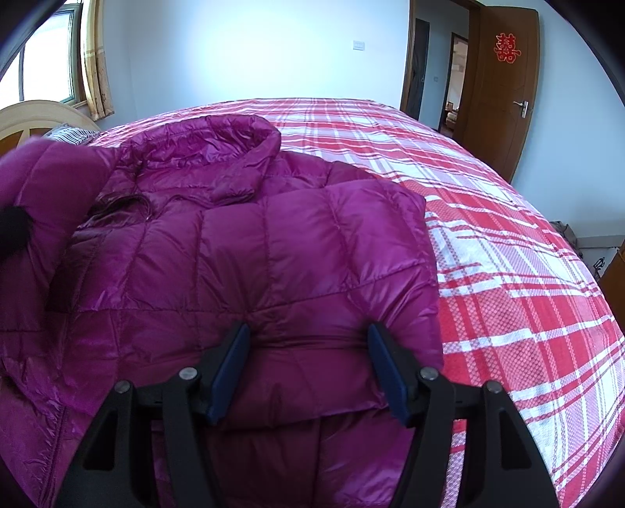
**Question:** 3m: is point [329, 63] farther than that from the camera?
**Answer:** No

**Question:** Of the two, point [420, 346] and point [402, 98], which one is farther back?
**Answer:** Point [402, 98]

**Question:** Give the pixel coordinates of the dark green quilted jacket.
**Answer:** I can't spot any dark green quilted jacket.

